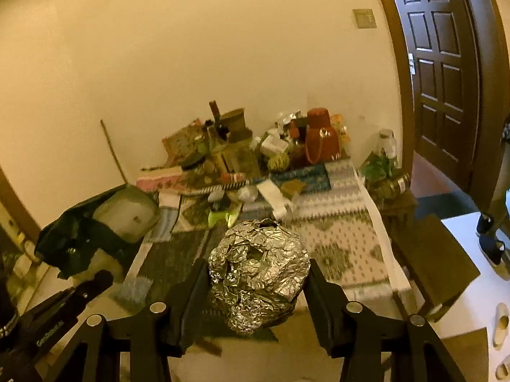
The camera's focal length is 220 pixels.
**How far does the crinkled silver foil ball lie from the point of view of this shot, in m? Tell me briefly.**
The distance between the lens and the crinkled silver foil ball is 0.105 metres.

**Give me the width of the crinkled silver foil ball, please. Answer in m. Tell me briefly.**
Edge to edge, the crinkled silver foil ball spans 0.048 metres.

